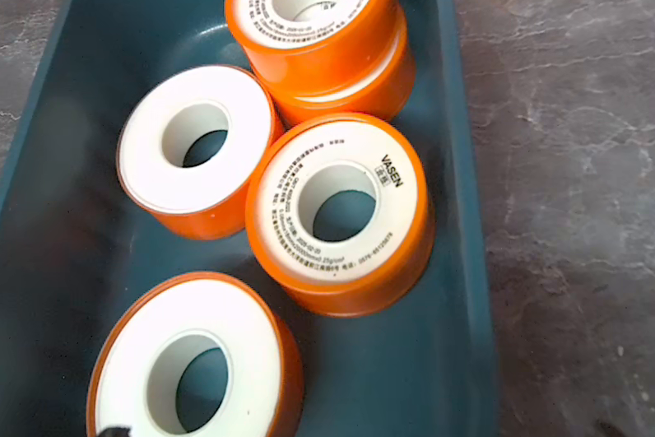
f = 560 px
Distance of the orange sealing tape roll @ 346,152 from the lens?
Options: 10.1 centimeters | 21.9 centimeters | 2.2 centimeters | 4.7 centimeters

21.9 centimeters

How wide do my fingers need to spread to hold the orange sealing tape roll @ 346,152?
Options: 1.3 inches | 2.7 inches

2.7 inches

